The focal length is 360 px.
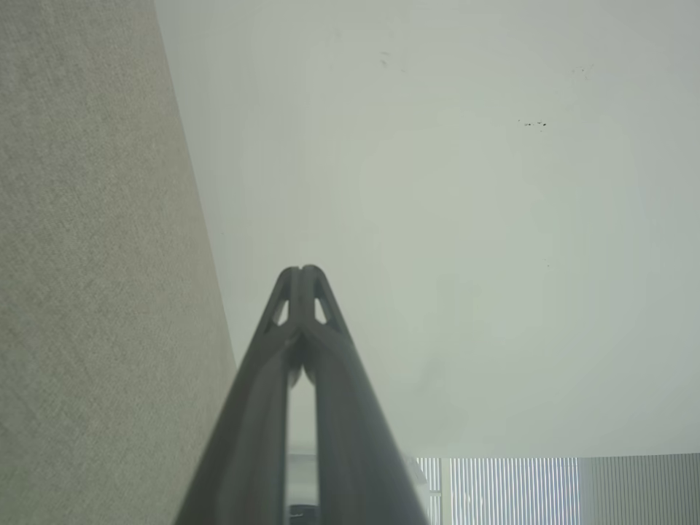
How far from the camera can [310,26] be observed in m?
0.482

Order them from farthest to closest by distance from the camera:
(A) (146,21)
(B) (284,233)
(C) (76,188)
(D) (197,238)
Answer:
(B) (284,233), (D) (197,238), (A) (146,21), (C) (76,188)

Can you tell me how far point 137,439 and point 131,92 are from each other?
0.795 feet

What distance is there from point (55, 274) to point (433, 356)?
2.913 ft

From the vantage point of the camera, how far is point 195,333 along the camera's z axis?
0.341 meters

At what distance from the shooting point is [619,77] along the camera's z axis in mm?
549

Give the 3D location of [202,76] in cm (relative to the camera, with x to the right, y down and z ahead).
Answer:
(-22.3, -28.2, 50.9)

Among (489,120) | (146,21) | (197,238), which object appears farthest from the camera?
(489,120)

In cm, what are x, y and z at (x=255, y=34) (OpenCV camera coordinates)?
(-13.4, -32.7, 48.3)

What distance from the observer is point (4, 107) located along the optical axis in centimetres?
12.9

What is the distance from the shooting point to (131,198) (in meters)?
0.225

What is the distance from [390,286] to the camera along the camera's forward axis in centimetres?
78.6

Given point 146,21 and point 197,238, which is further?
point 197,238

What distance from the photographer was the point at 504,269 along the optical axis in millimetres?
771

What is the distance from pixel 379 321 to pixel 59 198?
74.1cm

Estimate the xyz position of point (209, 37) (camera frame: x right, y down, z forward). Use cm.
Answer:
(-20.1, -32.4, 47.9)

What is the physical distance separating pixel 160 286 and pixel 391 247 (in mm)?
511

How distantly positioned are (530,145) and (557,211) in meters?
0.154

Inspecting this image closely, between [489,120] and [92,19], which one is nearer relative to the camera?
[92,19]

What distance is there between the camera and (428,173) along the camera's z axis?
630 mm

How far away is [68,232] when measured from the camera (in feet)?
0.556

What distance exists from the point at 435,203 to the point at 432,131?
0.445ft

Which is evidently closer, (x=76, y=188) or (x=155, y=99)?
(x=76, y=188)
